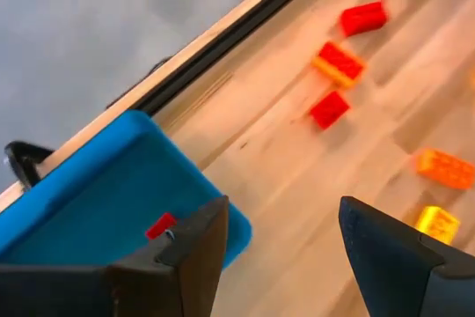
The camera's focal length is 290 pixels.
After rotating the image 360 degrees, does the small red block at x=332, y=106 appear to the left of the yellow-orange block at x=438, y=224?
yes
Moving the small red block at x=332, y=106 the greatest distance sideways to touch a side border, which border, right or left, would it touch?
left
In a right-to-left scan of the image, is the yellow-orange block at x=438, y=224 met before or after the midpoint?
before
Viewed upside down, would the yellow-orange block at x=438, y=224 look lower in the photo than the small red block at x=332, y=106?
no
